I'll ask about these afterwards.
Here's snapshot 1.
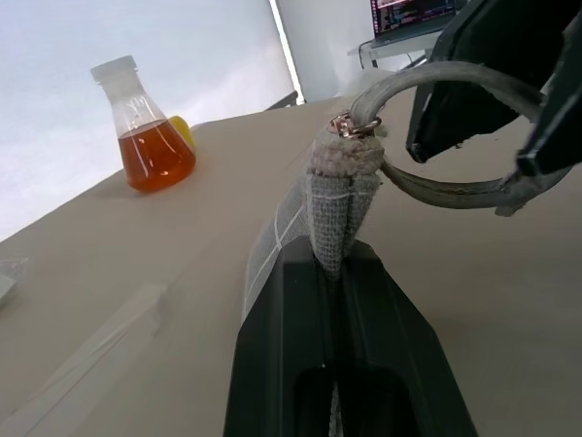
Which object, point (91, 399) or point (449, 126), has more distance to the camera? point (91, 399)
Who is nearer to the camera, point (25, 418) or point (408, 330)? point (408, 330)
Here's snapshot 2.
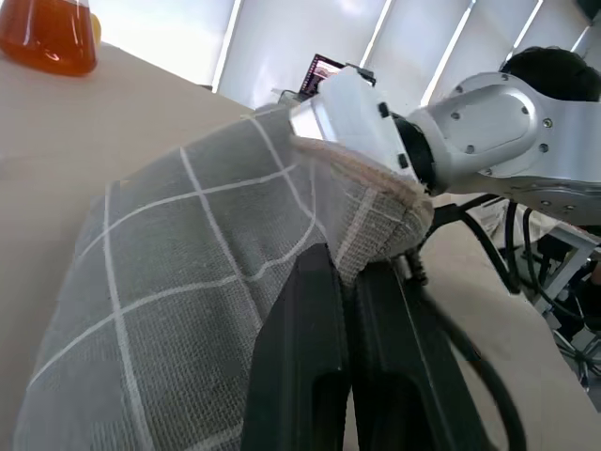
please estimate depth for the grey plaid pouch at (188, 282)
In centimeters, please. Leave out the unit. 10.5
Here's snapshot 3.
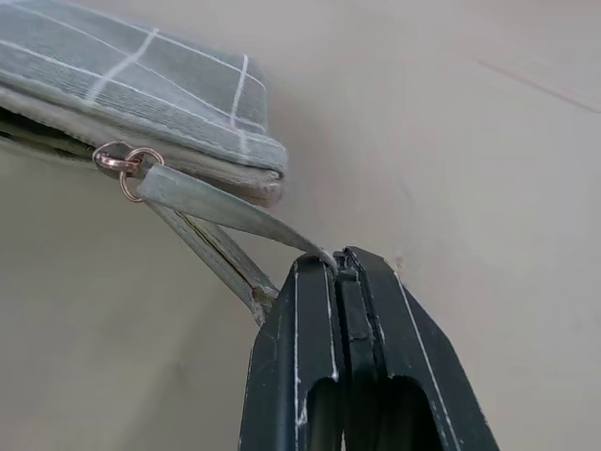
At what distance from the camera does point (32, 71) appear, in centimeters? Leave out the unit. 10.8
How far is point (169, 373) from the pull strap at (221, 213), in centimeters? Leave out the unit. 6.8
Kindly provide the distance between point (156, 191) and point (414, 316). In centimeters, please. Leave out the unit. 6.1
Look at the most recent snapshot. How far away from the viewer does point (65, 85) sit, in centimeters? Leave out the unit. 10.7
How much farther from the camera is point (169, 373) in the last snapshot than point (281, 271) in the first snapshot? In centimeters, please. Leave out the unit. 5.1
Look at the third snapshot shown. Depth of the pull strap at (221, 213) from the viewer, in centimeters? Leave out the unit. 8.6
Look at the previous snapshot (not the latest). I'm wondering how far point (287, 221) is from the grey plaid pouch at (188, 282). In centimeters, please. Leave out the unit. 3.9
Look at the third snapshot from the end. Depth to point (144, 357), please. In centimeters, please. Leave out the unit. 25.8
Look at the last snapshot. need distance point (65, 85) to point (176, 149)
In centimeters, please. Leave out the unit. 3.6
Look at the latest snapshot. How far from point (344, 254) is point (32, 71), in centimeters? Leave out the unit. 10.6
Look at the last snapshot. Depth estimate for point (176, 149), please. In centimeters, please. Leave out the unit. 11.3
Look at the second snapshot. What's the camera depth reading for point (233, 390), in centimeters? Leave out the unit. 8.2
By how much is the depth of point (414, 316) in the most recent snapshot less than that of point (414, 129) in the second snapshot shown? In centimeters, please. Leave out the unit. 15.5
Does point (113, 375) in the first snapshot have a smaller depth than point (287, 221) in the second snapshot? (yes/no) no
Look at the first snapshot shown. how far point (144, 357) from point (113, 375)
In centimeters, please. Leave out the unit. 2.3
